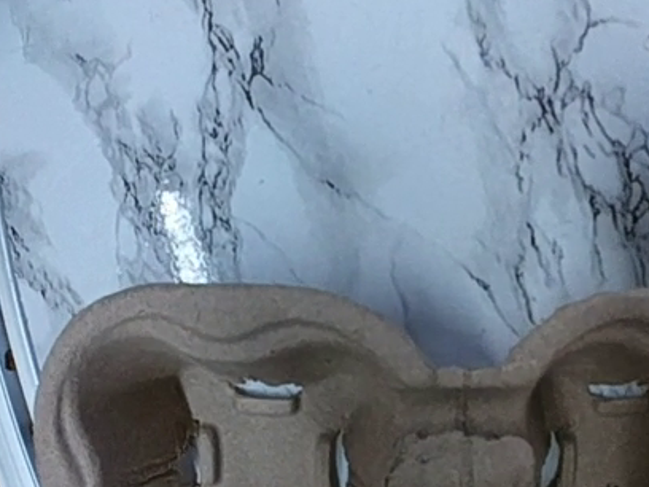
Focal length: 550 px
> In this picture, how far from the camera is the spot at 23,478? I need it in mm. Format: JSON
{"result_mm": 171}
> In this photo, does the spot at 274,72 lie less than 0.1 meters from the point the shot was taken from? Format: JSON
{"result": false}
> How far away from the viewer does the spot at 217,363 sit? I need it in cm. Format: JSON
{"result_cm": 12.5}
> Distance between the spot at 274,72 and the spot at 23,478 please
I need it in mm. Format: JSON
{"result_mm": 170}
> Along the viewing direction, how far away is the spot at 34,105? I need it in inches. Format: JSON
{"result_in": 7.1}
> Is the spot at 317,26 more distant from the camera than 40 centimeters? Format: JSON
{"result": false}
